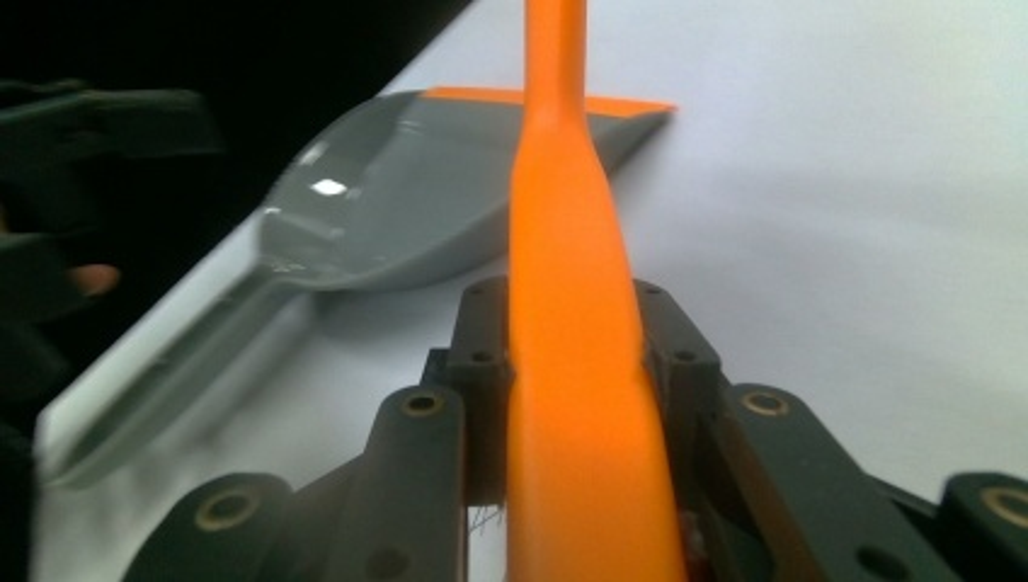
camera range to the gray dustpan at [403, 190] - 0.273 m
